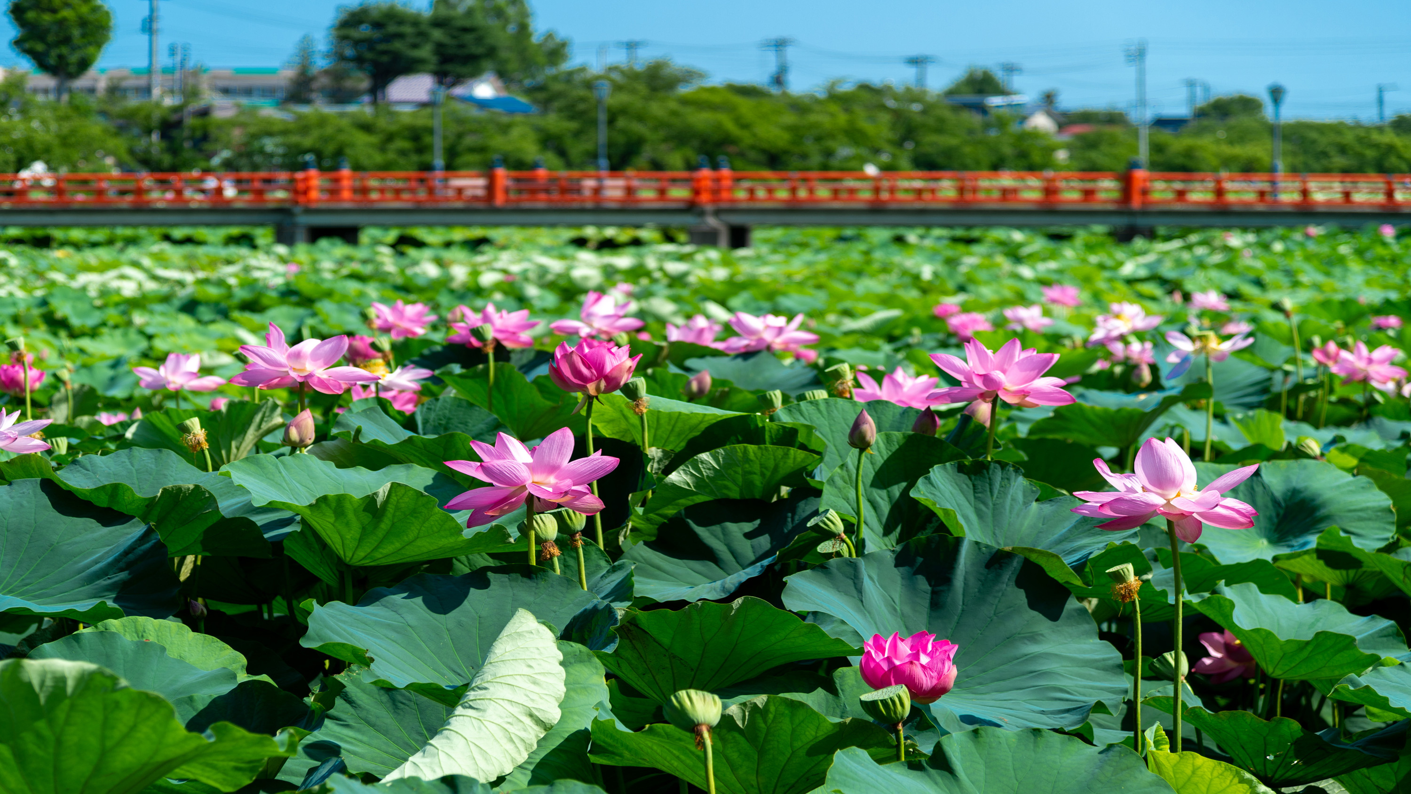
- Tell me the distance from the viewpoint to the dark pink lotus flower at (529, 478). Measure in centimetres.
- about 191.2 centimetres
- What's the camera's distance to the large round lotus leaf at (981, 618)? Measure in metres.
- about 1.967 metres
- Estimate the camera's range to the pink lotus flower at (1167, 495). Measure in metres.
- about 1.908 metres
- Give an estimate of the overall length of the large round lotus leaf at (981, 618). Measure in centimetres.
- about 47.3 centimetres
